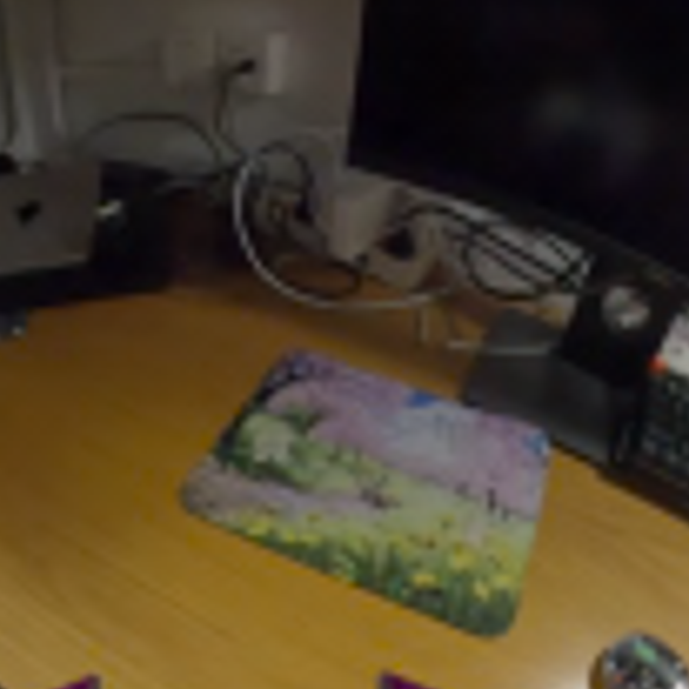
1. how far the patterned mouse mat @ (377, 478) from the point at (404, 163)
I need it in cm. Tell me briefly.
Best guess: 25.9 cm.
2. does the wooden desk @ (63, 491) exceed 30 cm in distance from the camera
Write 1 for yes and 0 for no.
1
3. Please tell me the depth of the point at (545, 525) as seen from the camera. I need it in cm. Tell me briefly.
Roughly 45.0 cm.
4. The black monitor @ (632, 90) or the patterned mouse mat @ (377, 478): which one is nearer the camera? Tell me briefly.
That would be the black monitor.
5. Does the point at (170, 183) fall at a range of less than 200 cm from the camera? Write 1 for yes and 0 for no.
1
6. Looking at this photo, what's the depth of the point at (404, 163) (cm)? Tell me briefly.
About 47.4 cm.
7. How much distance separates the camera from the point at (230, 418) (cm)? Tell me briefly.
Its depth is about 49.5 cm.
